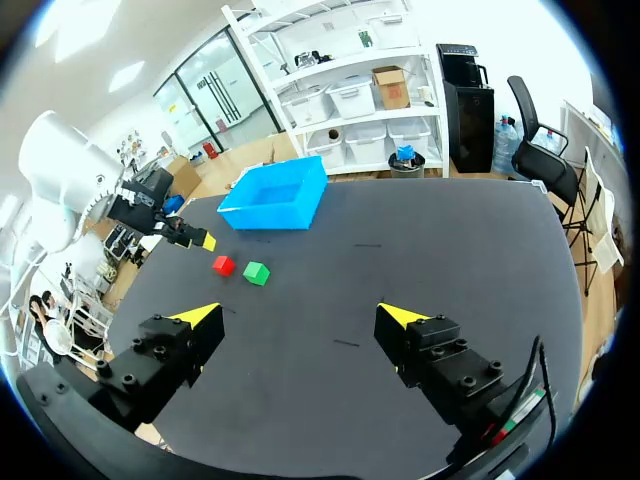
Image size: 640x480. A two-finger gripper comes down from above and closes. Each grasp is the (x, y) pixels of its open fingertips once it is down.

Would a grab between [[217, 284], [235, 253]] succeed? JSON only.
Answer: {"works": true}

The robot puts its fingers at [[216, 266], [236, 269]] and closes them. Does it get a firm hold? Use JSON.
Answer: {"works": true}

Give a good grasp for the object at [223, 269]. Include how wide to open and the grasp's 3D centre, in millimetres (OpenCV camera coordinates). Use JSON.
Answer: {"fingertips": [[217, 278], [235, 257]], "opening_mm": 59, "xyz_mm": [-173, 74, 422]}

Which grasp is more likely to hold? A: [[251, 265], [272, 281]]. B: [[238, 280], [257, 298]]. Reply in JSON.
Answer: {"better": "A", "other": "misses"}

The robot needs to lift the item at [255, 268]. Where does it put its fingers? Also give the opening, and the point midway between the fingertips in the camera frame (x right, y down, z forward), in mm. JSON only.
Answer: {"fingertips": [[247, 292], [261, 260]], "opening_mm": 68, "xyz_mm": [-98, 79, 377]}

